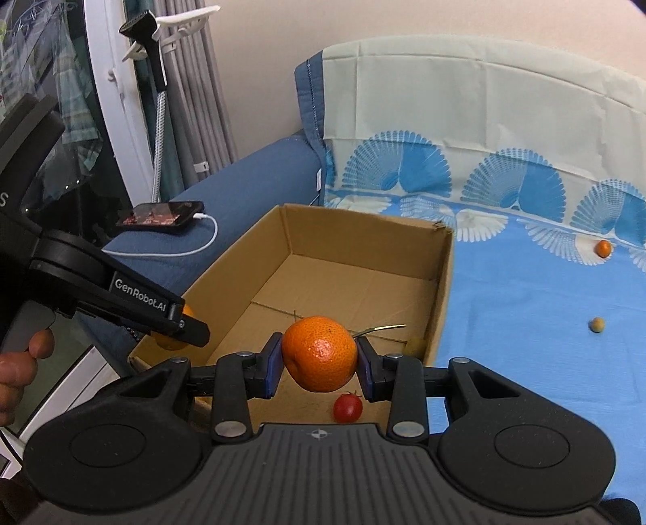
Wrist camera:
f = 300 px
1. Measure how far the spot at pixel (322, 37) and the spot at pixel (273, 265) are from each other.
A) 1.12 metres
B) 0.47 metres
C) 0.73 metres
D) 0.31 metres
C
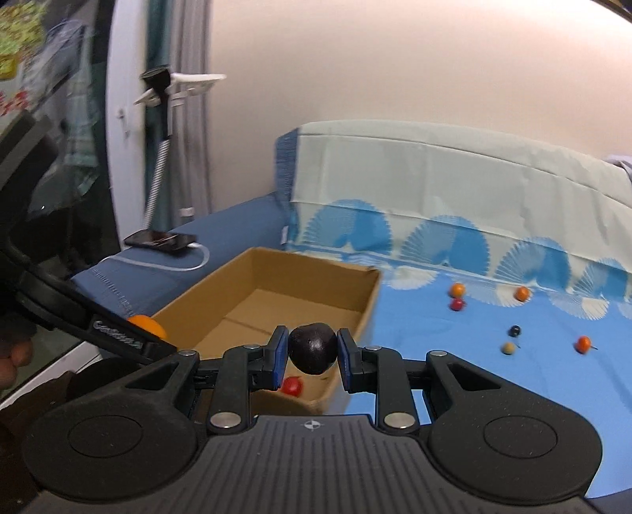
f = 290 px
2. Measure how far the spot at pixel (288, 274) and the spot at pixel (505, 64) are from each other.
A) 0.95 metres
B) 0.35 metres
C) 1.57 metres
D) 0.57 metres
A
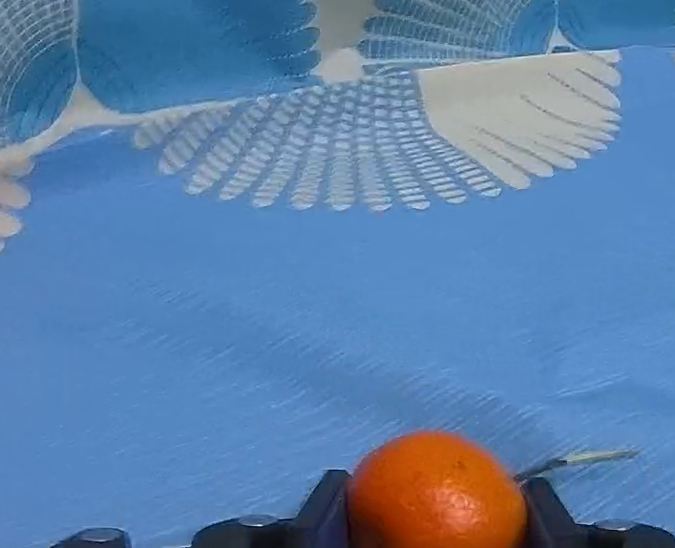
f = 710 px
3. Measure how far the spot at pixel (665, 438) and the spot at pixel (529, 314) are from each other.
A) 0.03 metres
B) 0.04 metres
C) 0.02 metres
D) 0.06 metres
D
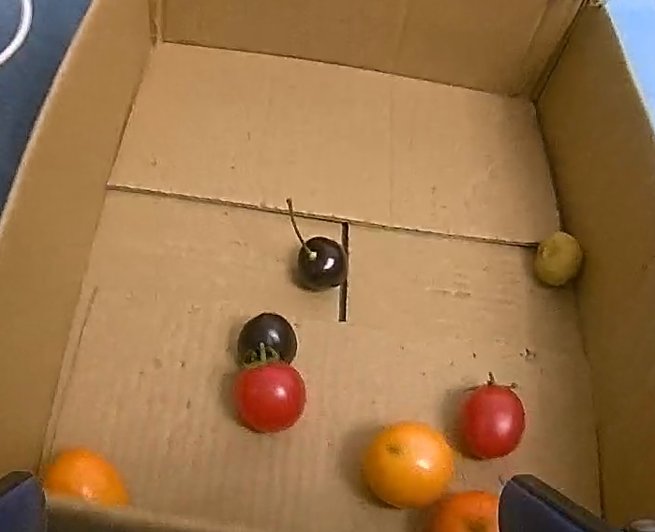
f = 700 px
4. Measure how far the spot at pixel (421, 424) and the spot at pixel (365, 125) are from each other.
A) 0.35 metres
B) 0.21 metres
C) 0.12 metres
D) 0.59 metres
B
